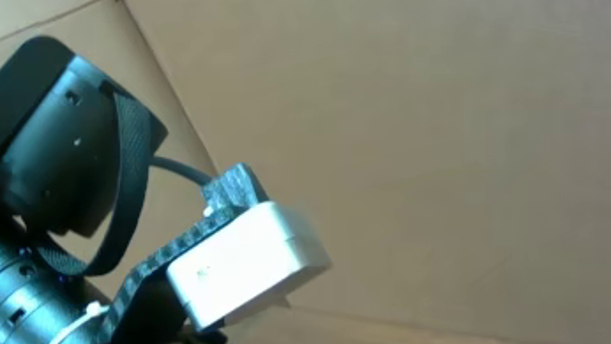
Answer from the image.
Input: What's the range from the camera to the surface at <212, 92> in centimetres?
Output: 91.5cm
Input: At what distance from the camera does the surface at <150, 318> appear in centimetres?
Output: 18.3cm
Input: Depth to the surface at <324, 198>, please. Answer in centimetres.
Output: 86.7cm
Input: Is the surface at <66, 29> less than 80cm out from the lens?
Output: No
Input: What's the depth of the surface at <528, 103> in this frame in centimetres?
Output: 59.4cm
Input: How far does the surface at <324, 198> sit from the surface at <66, 29> in centimetres?
Output: 54.4cm
Input: depth of the surface at <424, 203>
Answer in centimetres.
Output: 74.5cm
